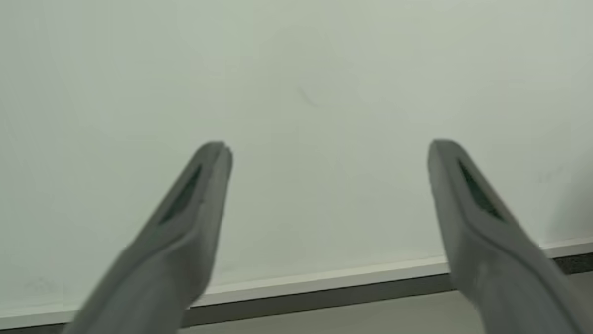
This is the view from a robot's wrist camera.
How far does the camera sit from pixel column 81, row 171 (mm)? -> 637
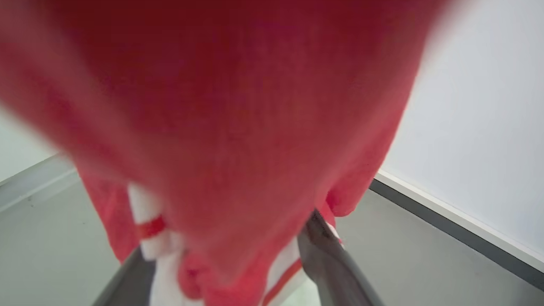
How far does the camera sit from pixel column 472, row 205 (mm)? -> 561
